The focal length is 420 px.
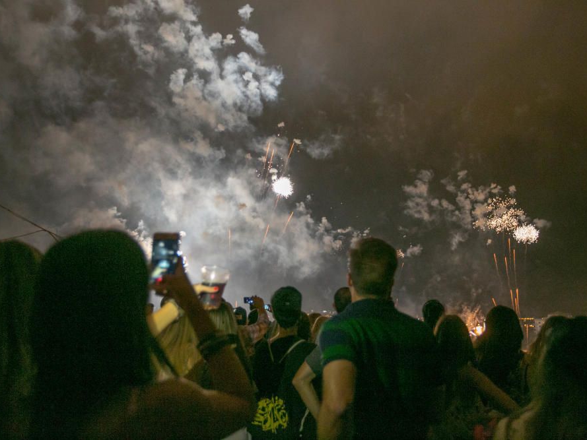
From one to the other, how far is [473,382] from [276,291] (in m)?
2.03

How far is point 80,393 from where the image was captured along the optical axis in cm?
137

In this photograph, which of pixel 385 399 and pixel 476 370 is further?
pixel 476 370

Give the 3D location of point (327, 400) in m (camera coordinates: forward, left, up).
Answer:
(2.29, -0.19, -0.99)

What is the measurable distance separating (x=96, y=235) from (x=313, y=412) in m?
2.20

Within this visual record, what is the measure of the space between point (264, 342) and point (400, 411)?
2.17 m

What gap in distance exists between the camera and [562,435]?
2015mm

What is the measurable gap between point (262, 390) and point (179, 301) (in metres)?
2.74

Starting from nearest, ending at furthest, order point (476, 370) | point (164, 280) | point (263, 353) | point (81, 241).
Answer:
point (81, 241) → point (164, 280) → point (476, 370) → point (263, 353)

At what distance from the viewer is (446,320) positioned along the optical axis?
4.08 m

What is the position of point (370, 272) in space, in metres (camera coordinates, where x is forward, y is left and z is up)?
(2.73, -0.51, -0.35)

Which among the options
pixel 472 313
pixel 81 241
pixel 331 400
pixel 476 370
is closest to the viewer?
pixel 81 241

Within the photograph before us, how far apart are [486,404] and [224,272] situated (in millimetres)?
3382

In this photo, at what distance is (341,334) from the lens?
243 centimetres

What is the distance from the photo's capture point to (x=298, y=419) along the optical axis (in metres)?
3.65

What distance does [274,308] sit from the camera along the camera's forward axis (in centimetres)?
429

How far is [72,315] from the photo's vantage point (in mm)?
1355

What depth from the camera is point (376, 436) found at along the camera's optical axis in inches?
93.0

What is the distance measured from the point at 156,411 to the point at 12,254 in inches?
41.0

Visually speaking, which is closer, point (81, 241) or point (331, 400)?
point (81, 241)

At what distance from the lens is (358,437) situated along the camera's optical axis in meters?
2.35

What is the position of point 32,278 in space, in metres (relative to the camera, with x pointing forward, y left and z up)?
(1.85, 1.16, -0.26)

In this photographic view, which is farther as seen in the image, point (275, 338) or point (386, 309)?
point (275, 338)
